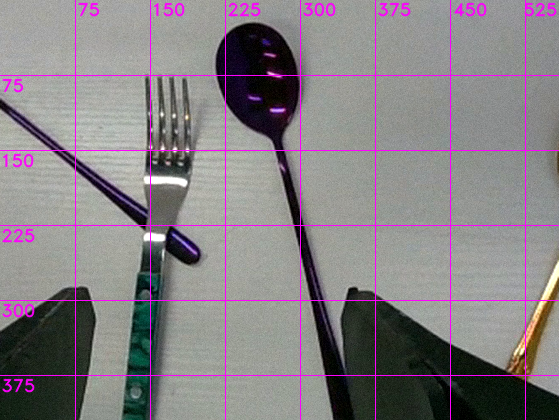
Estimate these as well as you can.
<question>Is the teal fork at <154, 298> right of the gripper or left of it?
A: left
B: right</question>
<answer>A</answer>
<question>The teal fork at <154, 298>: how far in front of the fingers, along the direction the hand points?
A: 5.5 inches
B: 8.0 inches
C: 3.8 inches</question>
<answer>C</answer>
